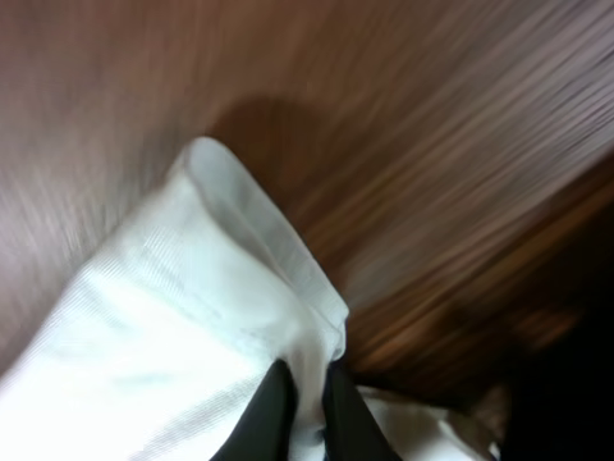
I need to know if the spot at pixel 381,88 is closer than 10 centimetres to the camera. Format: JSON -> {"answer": true}
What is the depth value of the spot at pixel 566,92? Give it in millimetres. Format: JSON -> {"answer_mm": 80}
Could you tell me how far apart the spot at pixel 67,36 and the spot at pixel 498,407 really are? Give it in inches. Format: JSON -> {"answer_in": 5.5}
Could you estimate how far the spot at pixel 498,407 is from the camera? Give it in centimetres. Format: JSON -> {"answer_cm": 11.9}
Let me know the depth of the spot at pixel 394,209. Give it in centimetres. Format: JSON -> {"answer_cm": 9.1}
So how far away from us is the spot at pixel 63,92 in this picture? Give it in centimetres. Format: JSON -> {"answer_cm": 8.0}
